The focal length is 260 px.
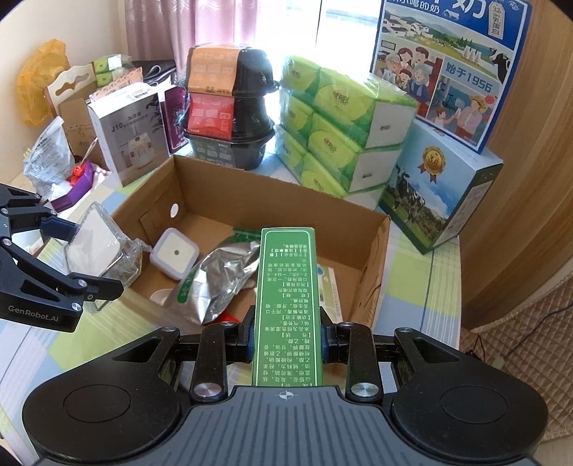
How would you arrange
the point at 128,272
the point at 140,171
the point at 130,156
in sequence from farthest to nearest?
the point at 140,171, the point at 130,156, the point at 128,272

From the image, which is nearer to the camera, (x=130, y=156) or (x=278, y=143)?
(x=130, y=156)

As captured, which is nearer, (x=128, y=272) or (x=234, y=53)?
(x=128, y=272)

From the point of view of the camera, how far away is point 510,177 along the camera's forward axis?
0.42 meters

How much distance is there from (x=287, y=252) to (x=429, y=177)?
36.2cm

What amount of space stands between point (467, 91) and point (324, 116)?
0.24 metres

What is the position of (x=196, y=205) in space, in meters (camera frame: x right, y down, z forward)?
(-0.158, -0.076, 0.451)

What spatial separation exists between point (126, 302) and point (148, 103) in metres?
0.39

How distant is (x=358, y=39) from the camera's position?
43.07 inches

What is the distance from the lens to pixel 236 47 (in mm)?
369

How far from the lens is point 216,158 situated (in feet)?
1.78

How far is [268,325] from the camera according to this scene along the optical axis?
10.7 cm

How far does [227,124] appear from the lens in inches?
18.14

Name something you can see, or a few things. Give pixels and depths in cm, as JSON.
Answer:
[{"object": "green-and-white medicine box", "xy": [284, 305], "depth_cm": 11.2}, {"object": "small white night-light", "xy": [174, 257], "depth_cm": 36.4}, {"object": "foil pouch", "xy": [212, 280], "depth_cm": 34.1}]

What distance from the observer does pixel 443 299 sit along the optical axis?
1.318 feet

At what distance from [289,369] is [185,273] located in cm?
30.9

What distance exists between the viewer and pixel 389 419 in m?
0.05

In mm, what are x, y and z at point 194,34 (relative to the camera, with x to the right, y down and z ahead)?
(-511, -1195, 1079)
